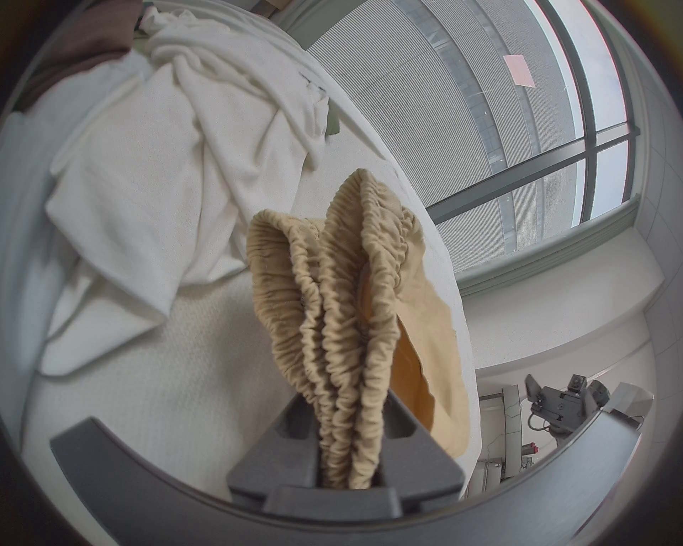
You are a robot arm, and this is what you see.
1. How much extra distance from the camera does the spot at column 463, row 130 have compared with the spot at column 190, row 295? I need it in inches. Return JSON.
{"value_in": 29.6}
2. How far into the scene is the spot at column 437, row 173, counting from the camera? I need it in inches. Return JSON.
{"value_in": 42.4}
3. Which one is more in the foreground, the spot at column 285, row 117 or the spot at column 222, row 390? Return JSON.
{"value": "spot at column 222, row 390"}
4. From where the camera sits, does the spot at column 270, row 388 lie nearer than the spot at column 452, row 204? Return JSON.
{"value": true}
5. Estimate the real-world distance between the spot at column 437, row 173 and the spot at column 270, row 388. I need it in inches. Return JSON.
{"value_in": 56.1}
